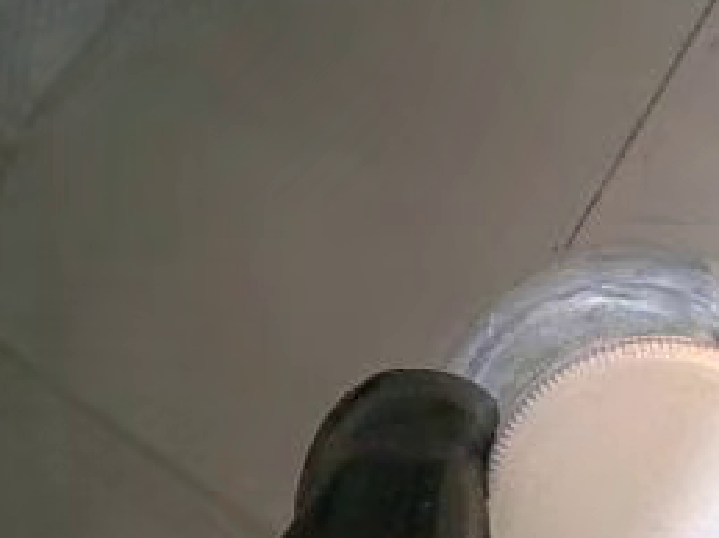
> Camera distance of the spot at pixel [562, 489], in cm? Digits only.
8.6
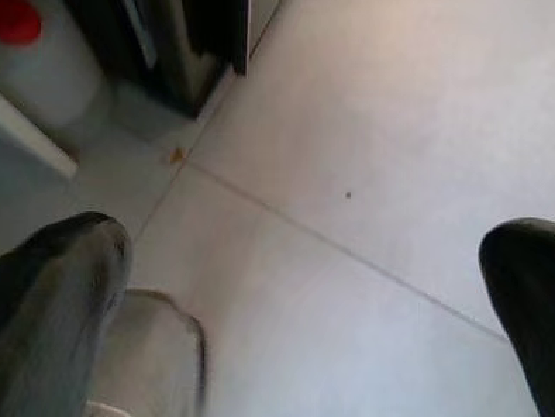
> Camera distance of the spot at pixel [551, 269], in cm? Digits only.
8.4
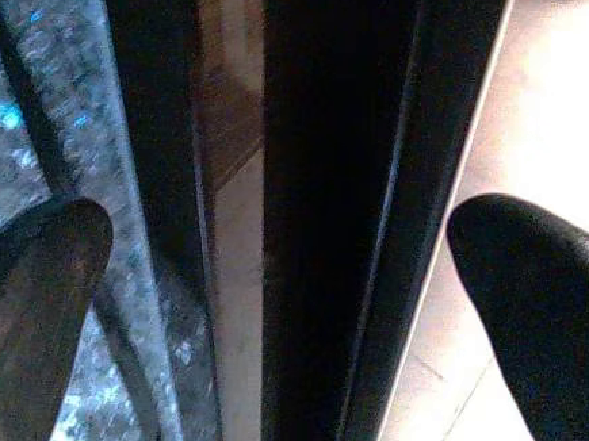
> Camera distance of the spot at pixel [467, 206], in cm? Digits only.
10.3
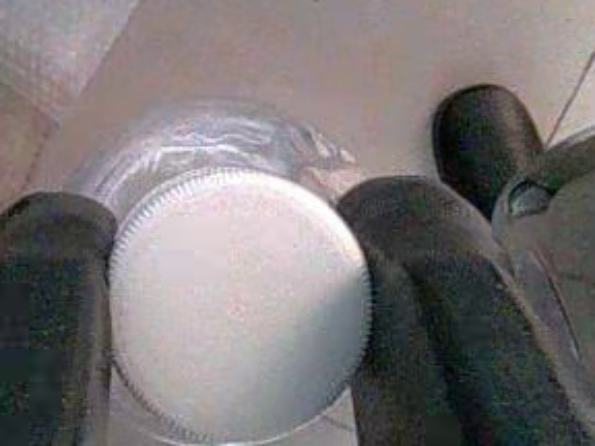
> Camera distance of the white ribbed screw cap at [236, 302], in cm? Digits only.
8.6
